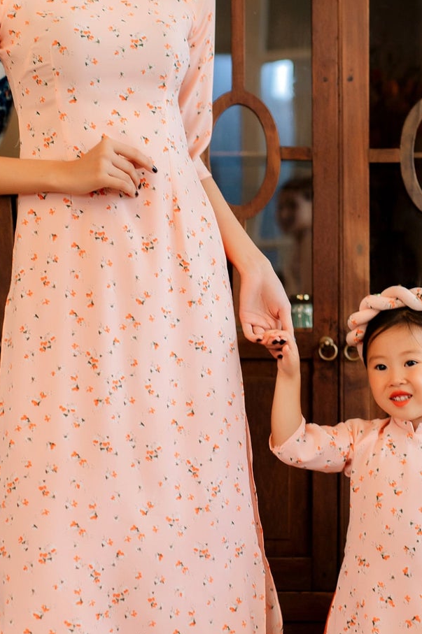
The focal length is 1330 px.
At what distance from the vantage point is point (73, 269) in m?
2.09

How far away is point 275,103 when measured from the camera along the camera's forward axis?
2562 mm

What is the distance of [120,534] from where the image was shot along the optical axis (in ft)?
6.82

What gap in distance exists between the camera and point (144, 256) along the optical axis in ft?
6.91

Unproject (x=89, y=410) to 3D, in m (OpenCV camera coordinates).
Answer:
(-0.18, 0.14, 2.08)

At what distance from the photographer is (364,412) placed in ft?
8.42

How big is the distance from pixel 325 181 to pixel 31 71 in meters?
0.68

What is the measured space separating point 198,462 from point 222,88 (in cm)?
80

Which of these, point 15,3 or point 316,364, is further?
point 316,364

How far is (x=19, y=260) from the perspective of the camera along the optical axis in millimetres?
2152

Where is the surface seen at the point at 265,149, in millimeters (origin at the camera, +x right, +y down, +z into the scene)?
(106, -326, 2575)

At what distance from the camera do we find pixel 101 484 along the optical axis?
2.07 metres

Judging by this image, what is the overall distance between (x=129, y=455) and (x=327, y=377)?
599 millimetres

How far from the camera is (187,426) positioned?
213cm

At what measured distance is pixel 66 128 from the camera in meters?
2.12

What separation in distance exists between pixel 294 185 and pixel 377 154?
171mm

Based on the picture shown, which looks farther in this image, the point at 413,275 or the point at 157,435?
the point at 413,275

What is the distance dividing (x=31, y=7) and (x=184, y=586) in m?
0.94

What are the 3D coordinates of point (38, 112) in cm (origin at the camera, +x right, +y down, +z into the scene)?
(-28, -33, 215)

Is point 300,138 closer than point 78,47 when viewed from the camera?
No

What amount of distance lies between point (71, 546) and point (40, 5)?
33.0 inches
